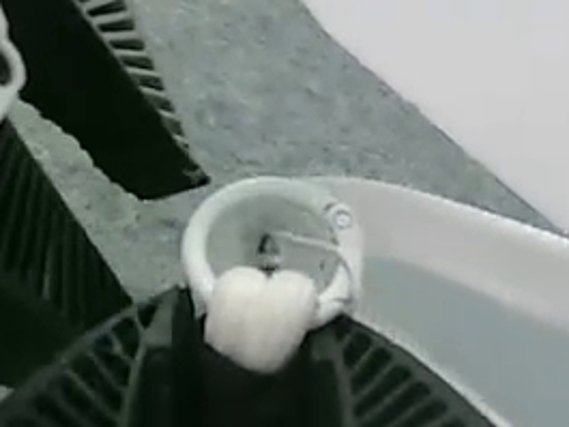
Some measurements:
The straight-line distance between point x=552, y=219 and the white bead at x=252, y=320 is 0.469 m.
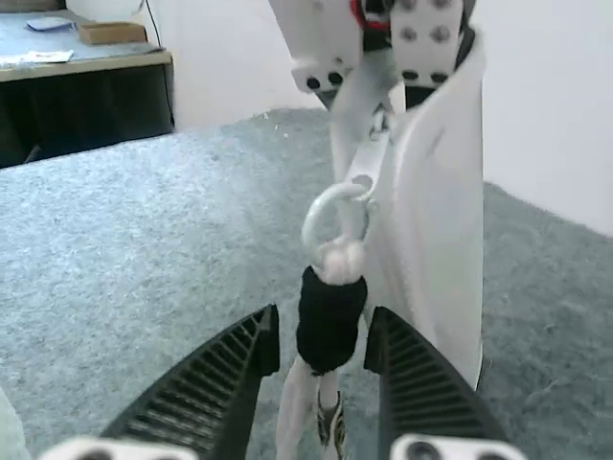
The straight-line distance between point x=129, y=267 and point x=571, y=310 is 0.339 m.
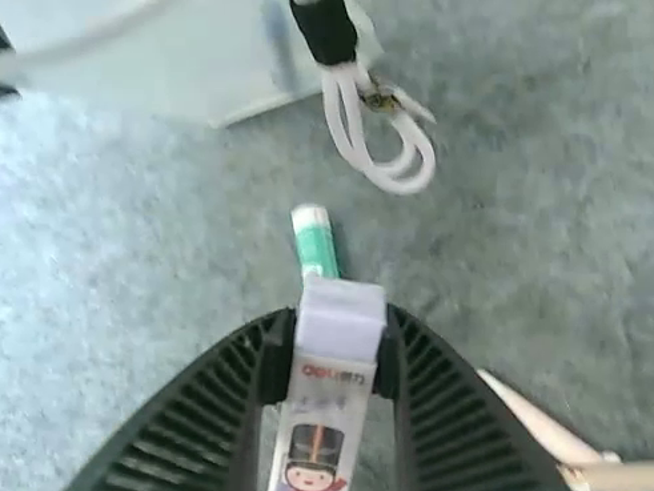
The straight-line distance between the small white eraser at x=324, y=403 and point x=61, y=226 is 0.333 m.
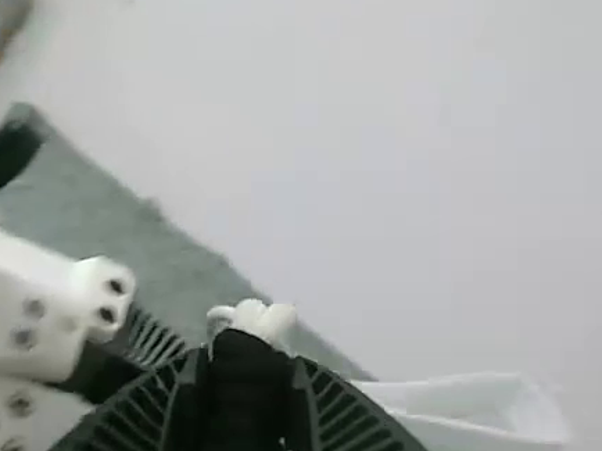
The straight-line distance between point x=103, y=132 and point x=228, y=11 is 0.212 m.
